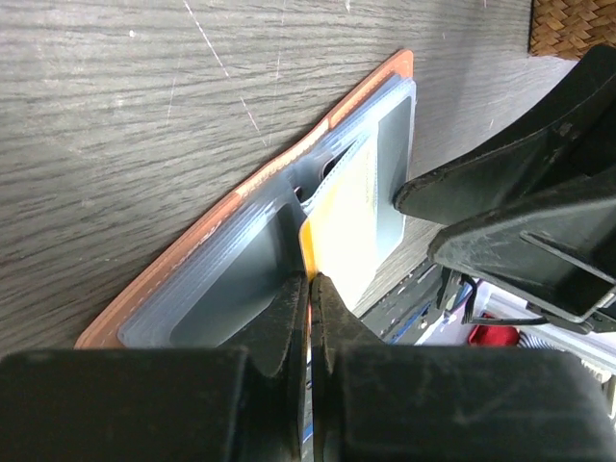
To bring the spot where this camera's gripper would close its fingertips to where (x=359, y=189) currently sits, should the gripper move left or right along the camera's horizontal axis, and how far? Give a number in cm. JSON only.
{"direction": "right", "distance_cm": 2.1}

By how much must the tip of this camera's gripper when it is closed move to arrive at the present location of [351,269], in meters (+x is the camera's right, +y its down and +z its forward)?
(0.020, -0.001, 0.041)

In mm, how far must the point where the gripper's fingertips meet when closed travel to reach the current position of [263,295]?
18

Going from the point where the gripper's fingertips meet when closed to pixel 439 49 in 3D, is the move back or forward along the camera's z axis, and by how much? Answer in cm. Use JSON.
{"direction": "forward", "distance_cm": 4.9}

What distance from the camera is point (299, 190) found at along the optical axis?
141 millimetres

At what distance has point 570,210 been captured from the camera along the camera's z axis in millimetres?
151

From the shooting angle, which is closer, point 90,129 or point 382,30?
point 90,129

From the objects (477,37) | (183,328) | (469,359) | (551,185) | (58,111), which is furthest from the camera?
(477,37)

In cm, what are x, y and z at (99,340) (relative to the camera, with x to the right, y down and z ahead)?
(-5.0, 2.6, 10.0)

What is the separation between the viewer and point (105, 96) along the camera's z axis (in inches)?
3.28

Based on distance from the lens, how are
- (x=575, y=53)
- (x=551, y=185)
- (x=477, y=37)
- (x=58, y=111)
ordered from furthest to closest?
(x=575, y=53)
(x=477, y=37)
(x=551, y=185)
(x=58, y=111)

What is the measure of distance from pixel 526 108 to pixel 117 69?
0.426m

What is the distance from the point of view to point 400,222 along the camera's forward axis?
0.746 feet

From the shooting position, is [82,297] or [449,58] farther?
[449,58]

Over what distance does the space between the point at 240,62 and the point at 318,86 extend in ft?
0.118

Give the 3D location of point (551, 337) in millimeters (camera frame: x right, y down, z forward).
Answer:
(422, 184, 707)

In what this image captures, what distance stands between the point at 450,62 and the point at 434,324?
281 millimetres

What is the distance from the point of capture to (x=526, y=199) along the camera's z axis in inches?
6.24

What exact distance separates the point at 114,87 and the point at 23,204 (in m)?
0.029

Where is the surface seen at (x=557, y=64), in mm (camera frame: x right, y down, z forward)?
(278, -185, 456)

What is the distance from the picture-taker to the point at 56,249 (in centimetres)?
8.7

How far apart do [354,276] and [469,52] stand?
14.3 cm

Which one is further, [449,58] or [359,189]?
[449,58]

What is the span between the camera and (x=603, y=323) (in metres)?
0.364

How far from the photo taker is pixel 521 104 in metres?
0.387

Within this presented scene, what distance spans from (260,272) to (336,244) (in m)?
0.044

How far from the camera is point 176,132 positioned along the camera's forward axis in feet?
0.327
